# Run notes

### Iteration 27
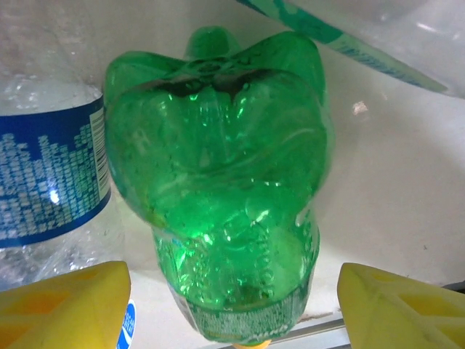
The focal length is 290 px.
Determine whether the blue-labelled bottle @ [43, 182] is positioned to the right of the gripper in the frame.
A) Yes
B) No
B
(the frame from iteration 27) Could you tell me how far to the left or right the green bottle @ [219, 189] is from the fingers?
left: 0.5 cm

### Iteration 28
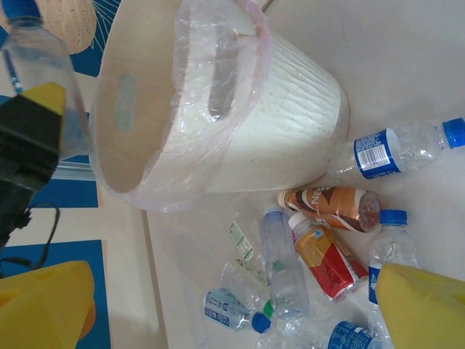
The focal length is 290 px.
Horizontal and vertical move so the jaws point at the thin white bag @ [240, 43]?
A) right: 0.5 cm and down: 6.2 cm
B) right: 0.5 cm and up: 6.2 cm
B
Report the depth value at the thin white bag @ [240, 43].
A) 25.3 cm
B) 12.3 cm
A

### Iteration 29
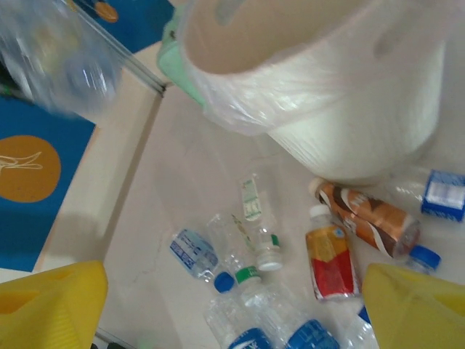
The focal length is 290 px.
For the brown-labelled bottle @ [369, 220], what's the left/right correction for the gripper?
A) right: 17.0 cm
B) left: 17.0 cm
A

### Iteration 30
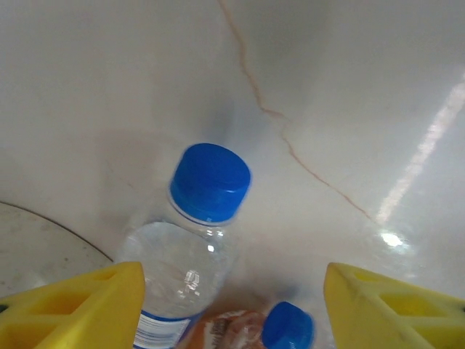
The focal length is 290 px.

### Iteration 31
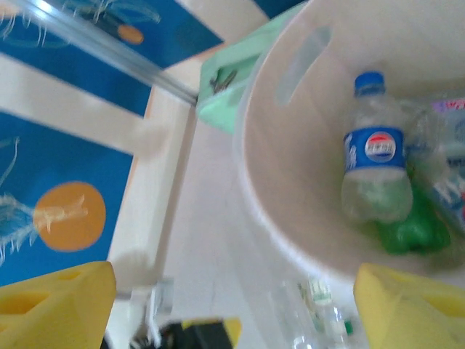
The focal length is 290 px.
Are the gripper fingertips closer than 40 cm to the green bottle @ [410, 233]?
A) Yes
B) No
A
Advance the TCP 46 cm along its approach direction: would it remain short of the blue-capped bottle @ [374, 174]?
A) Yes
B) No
B

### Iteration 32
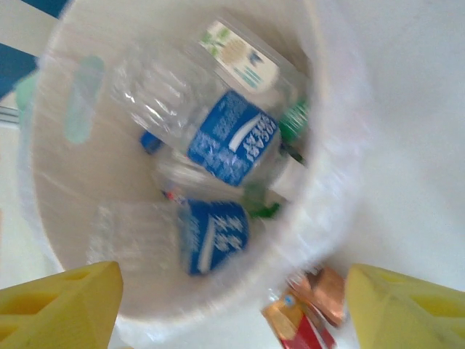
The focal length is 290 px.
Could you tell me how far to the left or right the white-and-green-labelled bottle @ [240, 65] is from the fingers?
right: 0.4 cm
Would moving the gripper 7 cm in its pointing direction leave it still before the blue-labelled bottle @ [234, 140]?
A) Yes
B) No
A
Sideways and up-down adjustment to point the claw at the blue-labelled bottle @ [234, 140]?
left: 0.0 cm and up: 0.4 cm
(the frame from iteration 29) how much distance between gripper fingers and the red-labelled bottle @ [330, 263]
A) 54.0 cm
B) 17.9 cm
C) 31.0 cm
C
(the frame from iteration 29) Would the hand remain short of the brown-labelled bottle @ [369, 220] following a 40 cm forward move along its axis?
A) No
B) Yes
A
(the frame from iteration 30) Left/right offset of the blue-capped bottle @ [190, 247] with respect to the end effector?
left: 1.8 cm
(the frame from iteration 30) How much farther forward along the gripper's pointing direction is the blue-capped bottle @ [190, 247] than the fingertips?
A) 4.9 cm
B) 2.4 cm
B
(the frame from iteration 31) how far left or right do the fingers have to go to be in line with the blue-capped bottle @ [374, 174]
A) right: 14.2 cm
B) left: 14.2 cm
A
